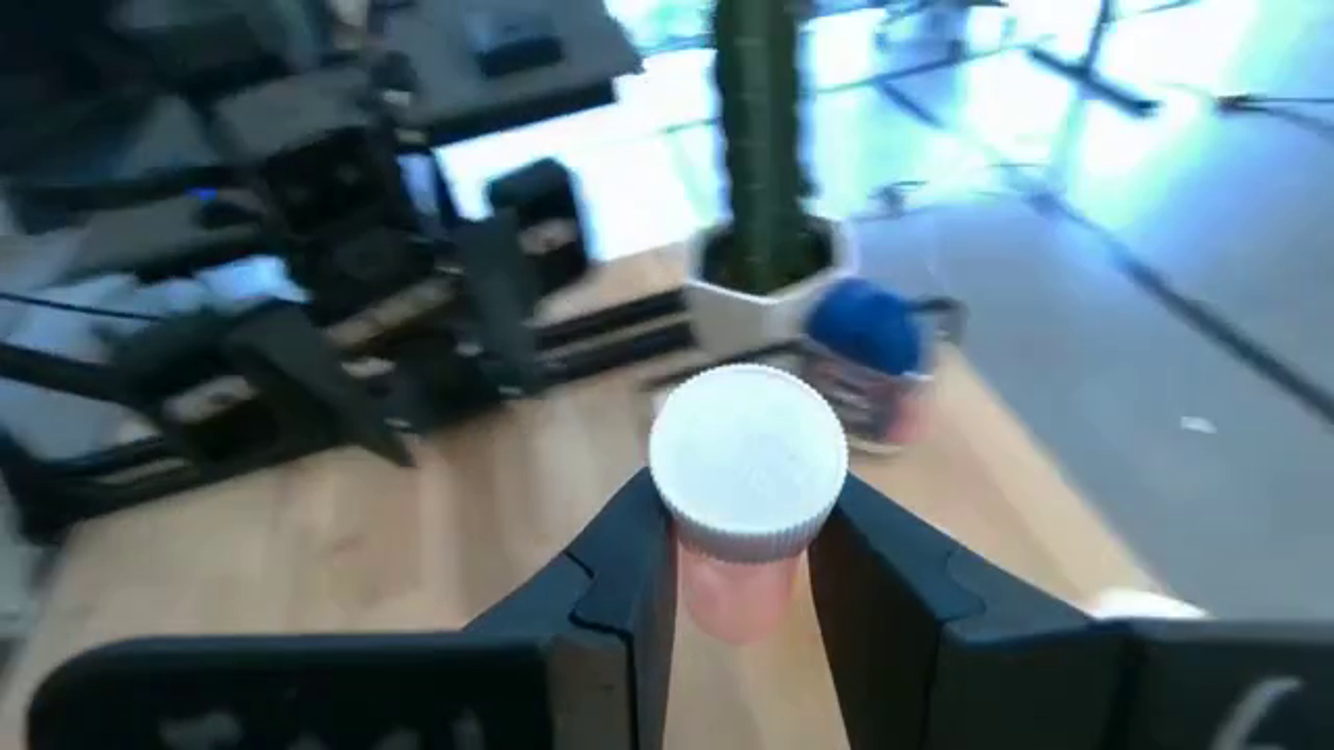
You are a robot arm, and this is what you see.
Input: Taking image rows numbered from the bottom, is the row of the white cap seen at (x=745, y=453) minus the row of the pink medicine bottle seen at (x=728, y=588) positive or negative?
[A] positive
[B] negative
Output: A
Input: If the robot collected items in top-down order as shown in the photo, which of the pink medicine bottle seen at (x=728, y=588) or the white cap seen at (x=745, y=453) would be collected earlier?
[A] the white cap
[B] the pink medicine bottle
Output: A
